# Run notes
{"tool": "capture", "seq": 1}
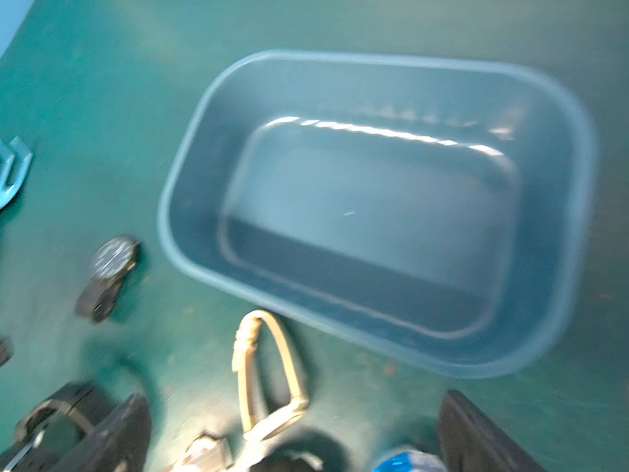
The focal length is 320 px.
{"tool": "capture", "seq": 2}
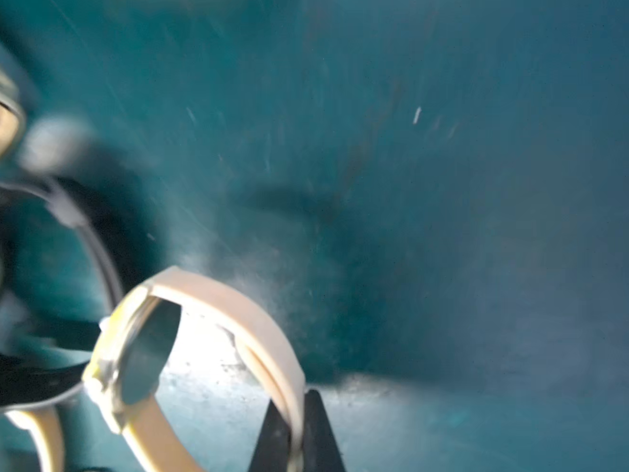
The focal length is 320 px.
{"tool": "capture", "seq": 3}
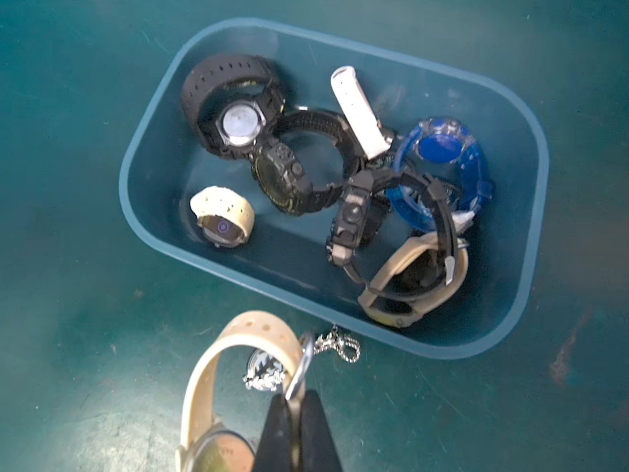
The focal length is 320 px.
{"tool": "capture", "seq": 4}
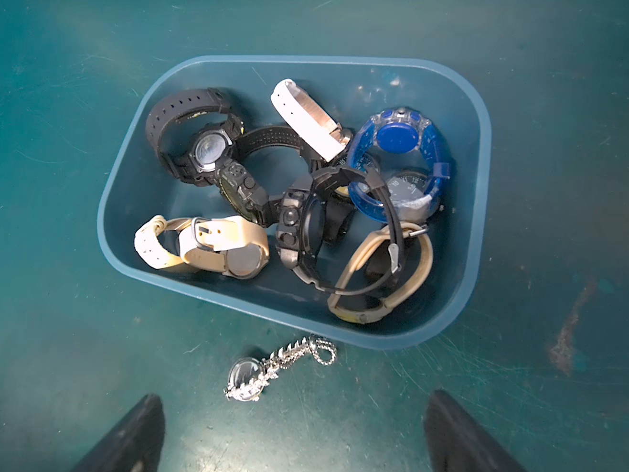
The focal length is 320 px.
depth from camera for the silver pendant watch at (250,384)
0.211 metres.

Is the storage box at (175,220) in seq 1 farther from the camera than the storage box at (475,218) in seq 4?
Yes.

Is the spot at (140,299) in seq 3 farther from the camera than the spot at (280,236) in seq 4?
Yes.

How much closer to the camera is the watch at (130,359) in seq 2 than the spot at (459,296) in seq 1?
0.145 metres.

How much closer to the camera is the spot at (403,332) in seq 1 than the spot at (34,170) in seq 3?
0.037 metres.

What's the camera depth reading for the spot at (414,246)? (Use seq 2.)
0.127 metres.

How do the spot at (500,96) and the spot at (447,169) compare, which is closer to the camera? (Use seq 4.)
The spot at (447,169).

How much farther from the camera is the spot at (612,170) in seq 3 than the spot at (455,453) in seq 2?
0.146 metres.

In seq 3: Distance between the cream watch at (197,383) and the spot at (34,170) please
0.273 metres.

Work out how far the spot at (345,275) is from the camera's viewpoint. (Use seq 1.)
0.246 metres.

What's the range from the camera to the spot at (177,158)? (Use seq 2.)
0.123 metres.

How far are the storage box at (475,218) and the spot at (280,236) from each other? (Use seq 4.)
0.105 metres.

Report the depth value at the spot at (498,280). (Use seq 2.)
0.129 metres.

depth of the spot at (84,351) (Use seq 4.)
0.257 metres.

